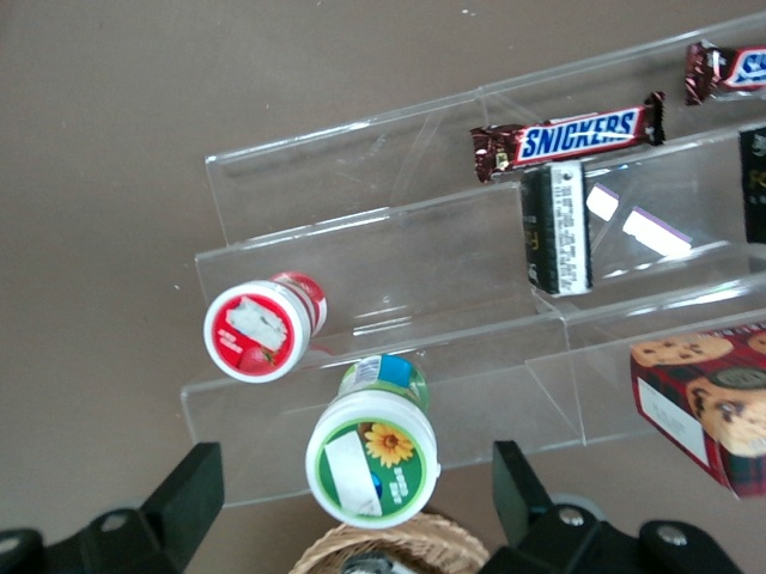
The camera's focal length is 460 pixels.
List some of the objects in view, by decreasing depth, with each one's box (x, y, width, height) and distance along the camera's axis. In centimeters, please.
- wicker basket: [290, 513, 198, 61]; 42.9 cm
- clear acrylic display stand: [182, 13, 584, 492]; 40.0 cm
- Snickers bar: [472, 92, 192, 90]; 35.4 cm
- Snickers bar: [685, 42, 81, 63]; 33.5 cm
- black small box: [521, 161, 71, 136]; 25.9 cm
- red cookie box: [631, 323, 135, 173]; 19.3 cm

